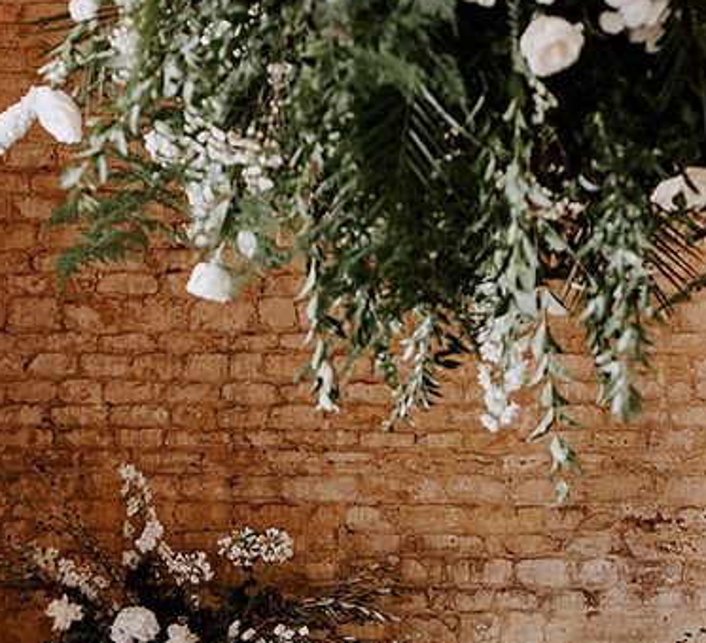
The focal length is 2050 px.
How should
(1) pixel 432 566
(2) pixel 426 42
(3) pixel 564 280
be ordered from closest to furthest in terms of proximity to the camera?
(2) pixel 426 42, (3) pixel 564 280, (1) pixel 432 566

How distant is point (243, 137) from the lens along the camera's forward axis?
2025 mm

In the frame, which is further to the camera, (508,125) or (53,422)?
(53,422)

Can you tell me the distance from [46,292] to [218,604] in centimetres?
137

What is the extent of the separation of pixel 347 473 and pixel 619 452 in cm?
97

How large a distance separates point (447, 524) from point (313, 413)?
62 cm

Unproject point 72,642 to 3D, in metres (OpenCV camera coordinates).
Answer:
(-0.88, 1.01, 6.46)

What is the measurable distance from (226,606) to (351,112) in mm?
4856

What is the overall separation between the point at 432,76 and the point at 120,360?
19.1ft

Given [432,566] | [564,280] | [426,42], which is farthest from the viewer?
[432,566]

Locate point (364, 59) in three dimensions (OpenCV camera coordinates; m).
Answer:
(0.01, -0.22, 1.76)

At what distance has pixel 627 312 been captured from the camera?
190 centimetres

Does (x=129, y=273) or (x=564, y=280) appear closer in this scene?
(x=564, y=280)

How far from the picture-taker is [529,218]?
1845 millimetres

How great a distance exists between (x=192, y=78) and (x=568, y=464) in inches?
20.3

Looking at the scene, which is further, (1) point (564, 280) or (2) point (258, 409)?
(2) point (258, 409)

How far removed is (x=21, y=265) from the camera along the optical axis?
7.60 m

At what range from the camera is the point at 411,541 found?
7.30 meters

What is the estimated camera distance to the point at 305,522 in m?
7.37

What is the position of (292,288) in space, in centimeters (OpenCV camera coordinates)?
(-22, -12, 751)

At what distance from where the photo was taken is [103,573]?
285 inches

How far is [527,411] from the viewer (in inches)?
286

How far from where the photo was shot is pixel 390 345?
209cm
